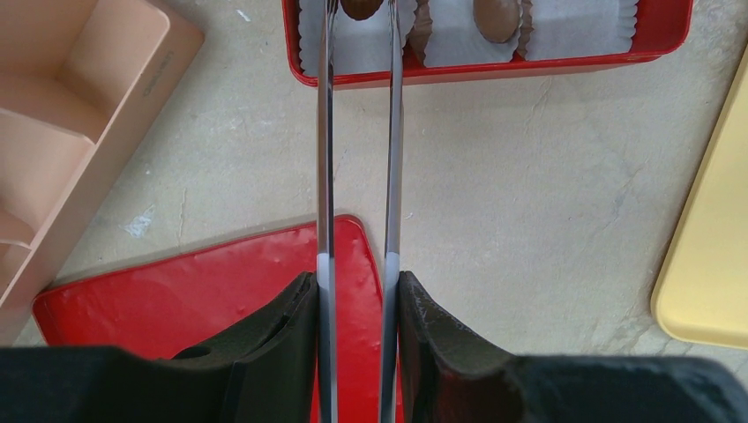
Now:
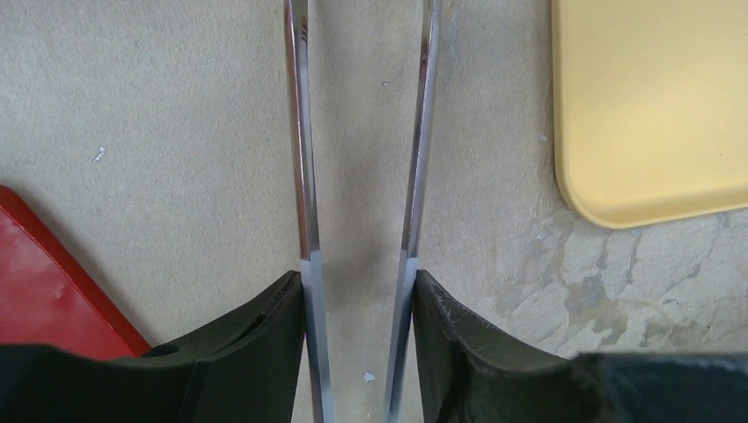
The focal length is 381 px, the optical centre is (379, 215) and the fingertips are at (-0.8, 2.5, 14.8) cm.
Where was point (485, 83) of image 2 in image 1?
[627, 232]
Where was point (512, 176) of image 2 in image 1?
[622, 288]
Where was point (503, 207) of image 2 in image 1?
[610, 303]
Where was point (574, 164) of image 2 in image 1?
[666, 292]
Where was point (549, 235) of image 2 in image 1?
[632, 328]
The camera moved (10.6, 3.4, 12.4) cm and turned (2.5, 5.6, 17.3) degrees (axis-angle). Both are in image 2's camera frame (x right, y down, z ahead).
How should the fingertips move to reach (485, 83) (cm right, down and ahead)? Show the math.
Same point in image 1: (627, 232)
Lens distortion: small
With the camera's turn undone = (627, 232) rotated by (-2.5, -5.6, -17.3) degrees = (574, 182)
Shift in y = 182 - 83 = 99 px
Pixels from centre = 182 - 215 = -33 px
Depth = (focal length * move down - pixels from centre * move ahead) / shift = (381 * 3.4 - (-33) * 12.4) / 99 = (1295.4 - (-409.2)) / 99 = 1704.6 / 99 = 17.2 cm
Right of the camera = (x - centre x) * depth / focal length = (485 - 379) * 17.2 / 381 = 4.8 cm
Down from the camera = (y - centre y) * depth / focal length = (83 - 215) * 17.2 / 381 = -6.0 cm
From the fingertips = (right, down, depth) - fingertips = (4.8, -6.0, 17.2) - (-0.8, 2.5, 14.8) = (5.6, -8.5, 2.4) cm
Between the fingers? no
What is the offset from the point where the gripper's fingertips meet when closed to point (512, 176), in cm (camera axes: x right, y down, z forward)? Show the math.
Same point in image 1: (622, 288)
Lens distortion: too large to triangulate
Depth: about 18.1 cm
Right of the camera = (x - centre x) * depth / focal length = (512 - 379) * 18.1 / 381 = 6.3 cm
Down from the camera = (y - centre y) * depth / focal length = (176 - 215) * 18.1 / 381 = -1.9 cm
From the fingertips = (right, down, depth) - fingertips = (6.3, -1.9, 18.1) - (-0.8, 2.5, 14.8) = (7.1, -4.4, 3.3) cm
Between the fingers? no
